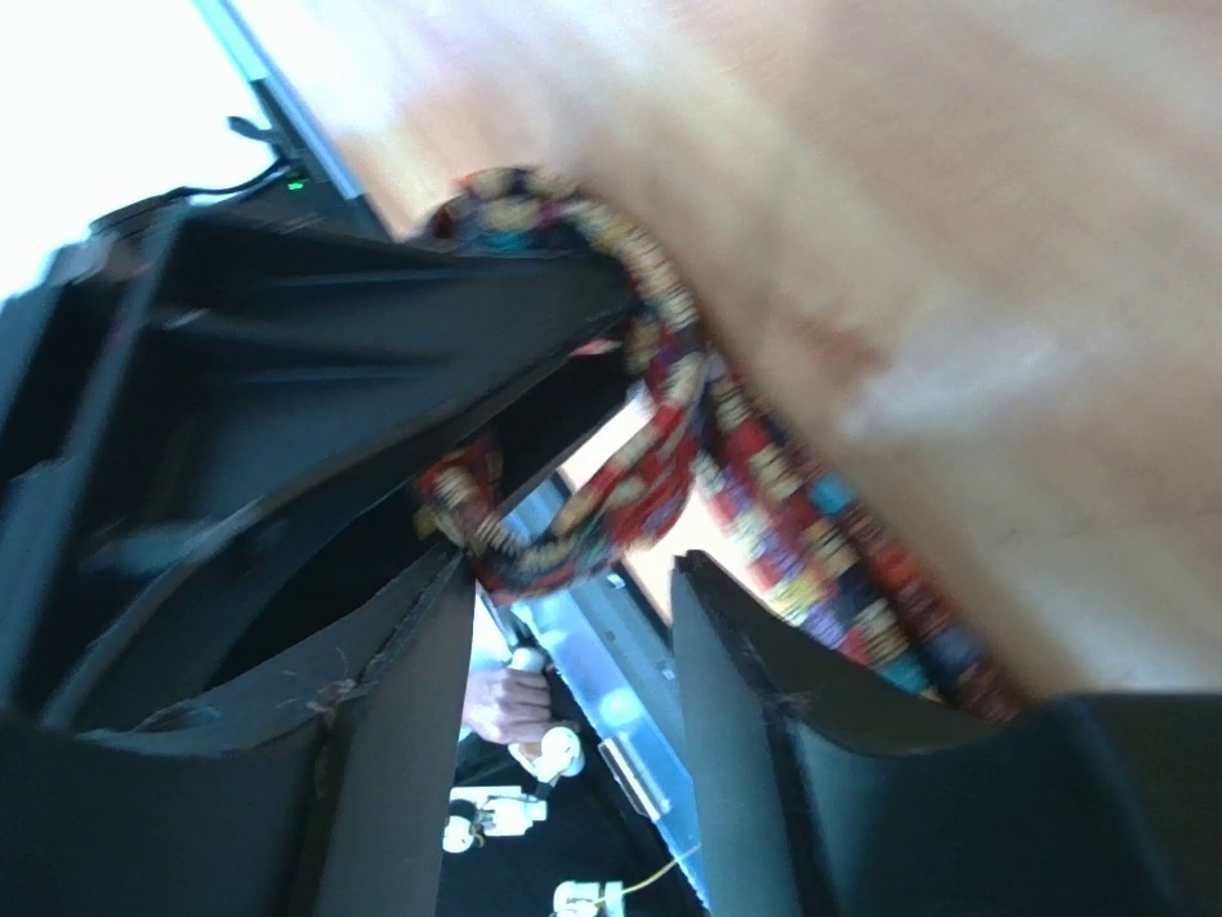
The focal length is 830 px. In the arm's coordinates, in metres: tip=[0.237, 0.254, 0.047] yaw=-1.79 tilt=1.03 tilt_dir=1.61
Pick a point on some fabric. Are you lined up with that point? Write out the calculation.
Fabric: pixel (855, 595)
Going straight down, the gripper lands at: (706, 475)
Gap right in the picture ≈ 0.034 m
Gap up in the picture ≈ 0.015 m, after correcting for the viewing angle (in raw pixels, the point is below the landing spot)
Picture right, in the arm's axes = (cos(yaw), sin(yaw)) = (cos(-1.79), sin(-1.79)) = (-0.217, -0.976)
Picture up, in the arm's axes = (-sin(yaw), cos(yaw)) = (0.976, -0.217)
Move = gap right · picture right + gap up · picture up = 0.034 · (-0.217, -0.976) + 0.015 · (0.976, -0.217) = (0.007, -0.036) m
Goal = tip + move = (0.237, 0.254) + (0.007, -0.036) = (0.244, 0.218) m
Length of the move = √(0.007² + (-0.036)²) = 0.037 m
Lined up (within 0.02 m)? 0.037 ≥ 0.02, so no
